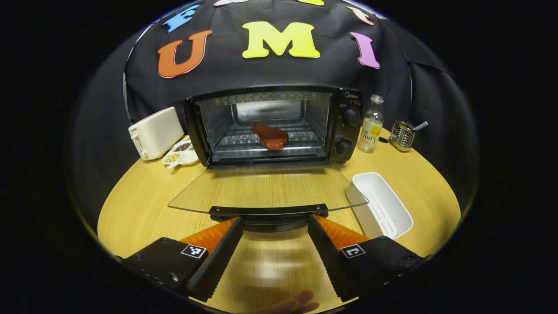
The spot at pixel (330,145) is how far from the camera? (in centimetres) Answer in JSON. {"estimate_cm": 25.8}
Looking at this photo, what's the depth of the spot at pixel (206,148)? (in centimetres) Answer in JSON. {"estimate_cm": 25.6}
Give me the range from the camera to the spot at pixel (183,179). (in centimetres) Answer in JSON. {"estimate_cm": 27.6}
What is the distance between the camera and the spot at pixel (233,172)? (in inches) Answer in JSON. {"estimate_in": 11.7}
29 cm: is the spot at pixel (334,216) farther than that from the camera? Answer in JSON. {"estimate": false}
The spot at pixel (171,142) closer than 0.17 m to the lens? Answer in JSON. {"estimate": false}
